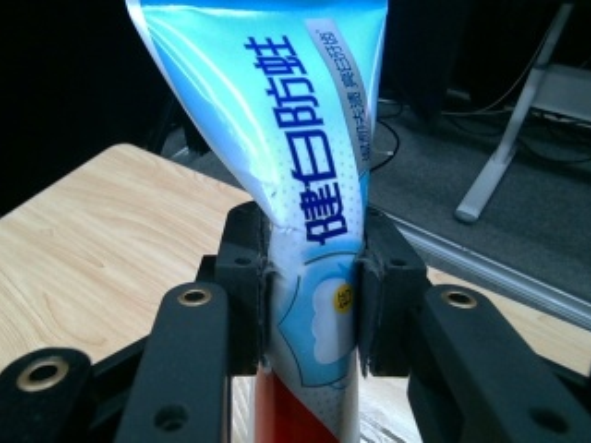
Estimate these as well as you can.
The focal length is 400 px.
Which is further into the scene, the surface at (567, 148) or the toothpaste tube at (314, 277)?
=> surface at (567, 148)
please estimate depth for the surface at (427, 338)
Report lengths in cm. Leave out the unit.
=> 7.2
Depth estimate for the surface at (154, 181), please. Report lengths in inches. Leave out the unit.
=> 20.4
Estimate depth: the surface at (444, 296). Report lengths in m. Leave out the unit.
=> 0.075
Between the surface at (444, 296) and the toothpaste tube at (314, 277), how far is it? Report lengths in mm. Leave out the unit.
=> 25
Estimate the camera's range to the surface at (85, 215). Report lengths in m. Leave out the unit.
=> 0.476
